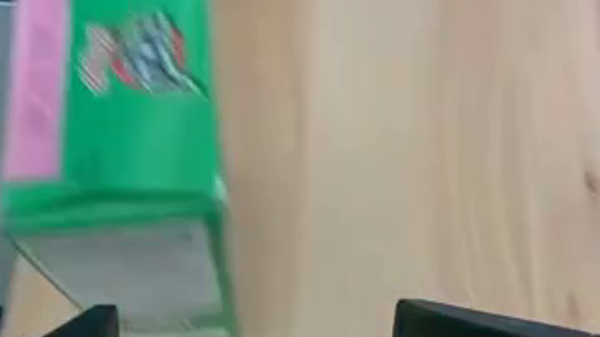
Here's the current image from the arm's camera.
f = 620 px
Give me the range from the camera to the spot at pixel [593, 27]. Measure in centimetres. Digits only.
47.7

Give me the range from the camera to the green box seen at [113, 126]. Measure in centimetres. Digits only.
11.1

Give me the range from the camera to the spot at pixel [79, 214]. Measure in centimetres. Digits only.
10.7

Give me the range from the camera to the spot at pixel [423, 126]. Measure in centimetres. Digits only.
25.9

Give me the range from the camera to the spot at pixel [101, 94]. Measure in centimetres. Digits only.
11.3

Give me the range from the camera to the spot at pixel [343, 122]. Measure in centimetres. Digits only.
25.7

Camera distance of the spot at pixel [290, 124] in centimetres? Digits only.
25.6

